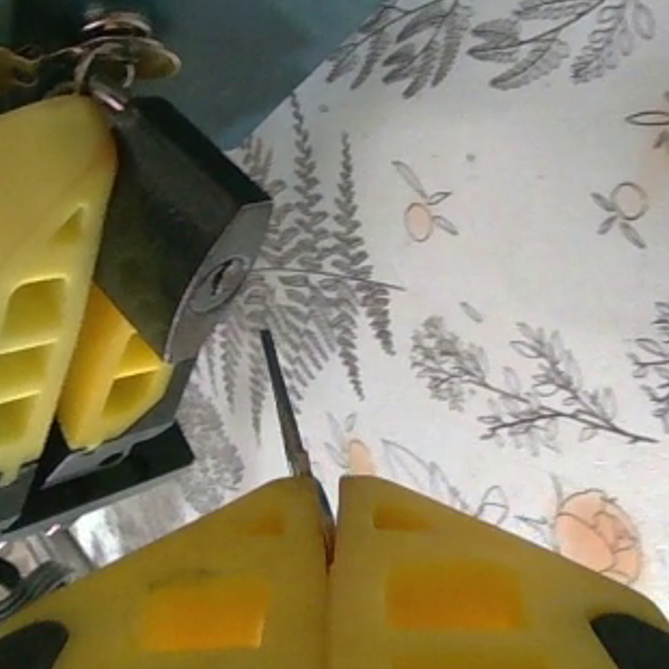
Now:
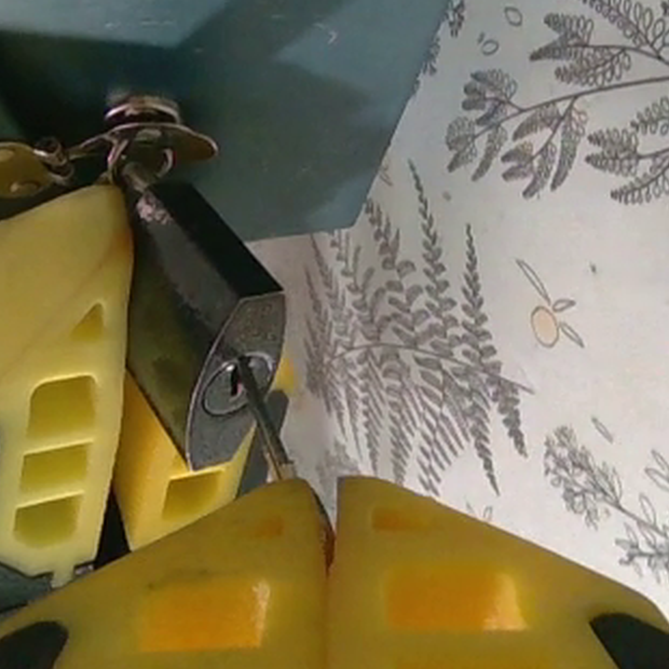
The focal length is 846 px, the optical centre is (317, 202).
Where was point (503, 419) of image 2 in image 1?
[371, 322]
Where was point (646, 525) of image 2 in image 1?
[509, 396]
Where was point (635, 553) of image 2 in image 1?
[498, 426]
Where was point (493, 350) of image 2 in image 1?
[364, 255]
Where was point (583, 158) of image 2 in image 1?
[466, 52]
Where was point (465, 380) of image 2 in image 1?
[333, 291]
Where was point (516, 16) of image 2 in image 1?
out of view
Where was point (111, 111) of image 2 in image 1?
moved
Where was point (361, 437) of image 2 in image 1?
[217, 371]
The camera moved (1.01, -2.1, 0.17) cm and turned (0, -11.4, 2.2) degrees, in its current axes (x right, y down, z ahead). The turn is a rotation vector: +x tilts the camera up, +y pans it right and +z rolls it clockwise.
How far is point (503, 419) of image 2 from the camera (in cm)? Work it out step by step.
Same point in image 1: (371, 322)
Lens distortion: small
With the camera's turn undone = (371, 322) rotated by (0, 11.4, -2.2) degrees = (549, 321)
Disparity in y = 321 - 419 = -98 px
Pixels from centre = 321 - 202 = 119 px
Depth = (focal length × move down - pixels from centre × move ahead) / disparity = (846 × (-2.1) - 119 × 0.17) / (-98) = (-1776.6 - 20.23) / (-98) = -1796.83 / (-98) = 18.3 cm
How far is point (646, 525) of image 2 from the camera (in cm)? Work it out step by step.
Same point in image 1: (509, 396)
Lens distortion: small
With the camera's turn undone = (509, 396) rotated by (0, 11.4, -2.2) degrees = (705, 398)
Disparity in y = 398 - 525 = -127 px
Pixels from centre = 398 - 202 = 196 px
Depth = (focal length × move down - pixels from centre × move ahead) / disparity = (846 × (-2.1) - 196 × 0.17) / (-127) = (-1776.6 - 33.32) / (-127) = -1809.92 / (-127) = 14.3 cm
